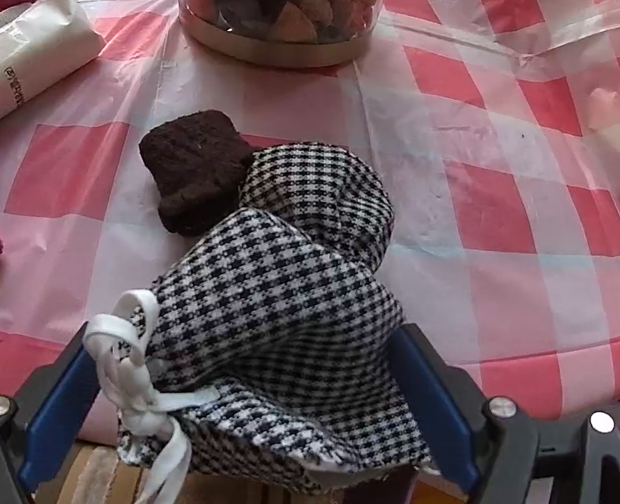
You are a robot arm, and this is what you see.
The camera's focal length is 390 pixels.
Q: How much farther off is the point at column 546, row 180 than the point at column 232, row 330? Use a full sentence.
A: The depth offset of the point at column 546, row 180 relative to the point at column 232, row 330 is 137 millimetres.
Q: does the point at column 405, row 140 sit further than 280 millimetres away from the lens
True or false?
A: False.
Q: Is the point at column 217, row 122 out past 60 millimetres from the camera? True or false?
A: True.
